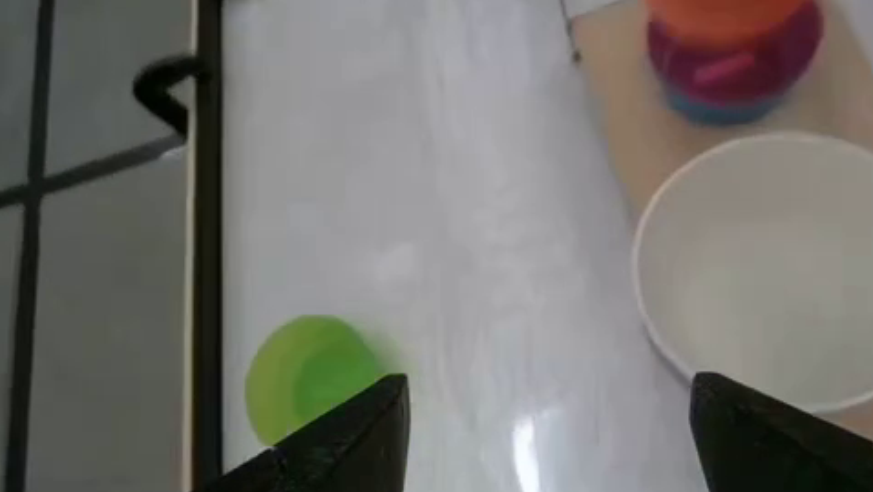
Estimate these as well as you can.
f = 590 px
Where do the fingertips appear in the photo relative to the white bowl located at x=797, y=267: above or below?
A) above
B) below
B) below
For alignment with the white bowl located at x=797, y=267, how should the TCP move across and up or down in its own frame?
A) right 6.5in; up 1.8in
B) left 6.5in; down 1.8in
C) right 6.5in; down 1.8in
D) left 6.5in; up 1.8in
C) right 6.5in; down 1.8in
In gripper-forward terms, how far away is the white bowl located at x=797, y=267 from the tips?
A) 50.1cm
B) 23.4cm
B) 23.4cm
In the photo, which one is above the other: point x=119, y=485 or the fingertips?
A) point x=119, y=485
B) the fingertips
B) the fingertips
